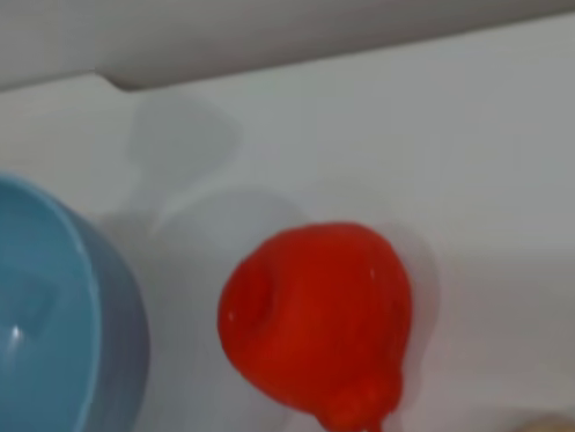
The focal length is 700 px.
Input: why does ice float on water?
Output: ice is less dense than liquid water, because water expands when it freezes.
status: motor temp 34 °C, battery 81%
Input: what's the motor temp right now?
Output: 34 °c
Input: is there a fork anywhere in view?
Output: no, there's no fork
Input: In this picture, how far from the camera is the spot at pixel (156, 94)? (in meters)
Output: 0.463
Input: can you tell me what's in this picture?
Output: a shiny, rounded red object sits on a white surface beside a partly visible blue bowl, with a bit of something beige at the bottom right corner.
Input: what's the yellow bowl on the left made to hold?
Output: the bowl is blue, not yellow
